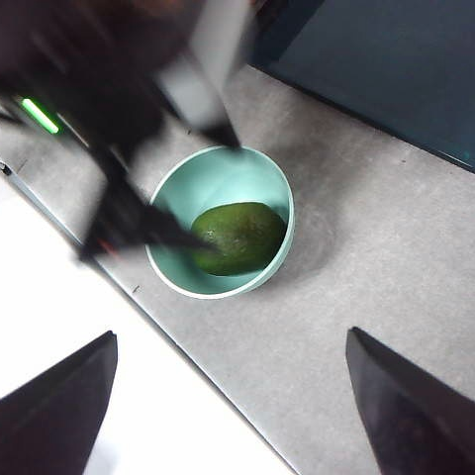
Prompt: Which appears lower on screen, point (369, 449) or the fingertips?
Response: Point (369, 449)

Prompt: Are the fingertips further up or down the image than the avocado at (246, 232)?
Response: Down

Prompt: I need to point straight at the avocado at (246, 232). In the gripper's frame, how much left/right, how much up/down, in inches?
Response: 0.4 inches right, 1.6 inches down

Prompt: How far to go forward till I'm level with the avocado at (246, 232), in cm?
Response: 19.5 centimetres

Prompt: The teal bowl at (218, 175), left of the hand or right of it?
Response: Left

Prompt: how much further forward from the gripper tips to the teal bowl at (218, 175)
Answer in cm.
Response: 25.6 centimetres

